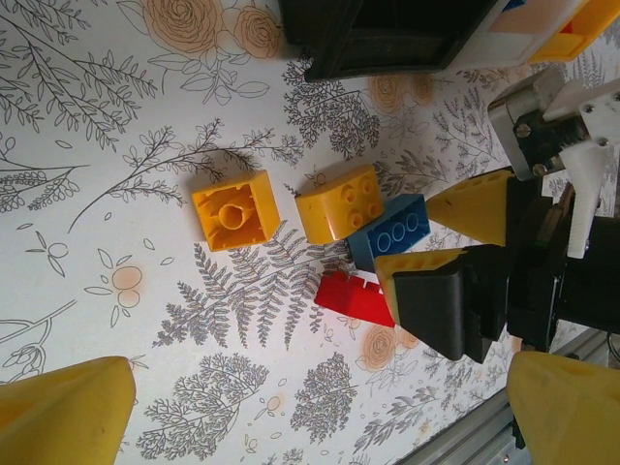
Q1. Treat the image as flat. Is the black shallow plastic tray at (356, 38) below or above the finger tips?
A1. above

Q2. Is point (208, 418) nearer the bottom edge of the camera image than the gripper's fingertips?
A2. yes

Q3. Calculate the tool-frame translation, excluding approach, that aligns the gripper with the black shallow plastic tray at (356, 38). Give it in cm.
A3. right: 1.9, up: 7.8

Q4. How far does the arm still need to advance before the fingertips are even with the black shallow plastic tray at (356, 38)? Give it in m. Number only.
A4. 0.139

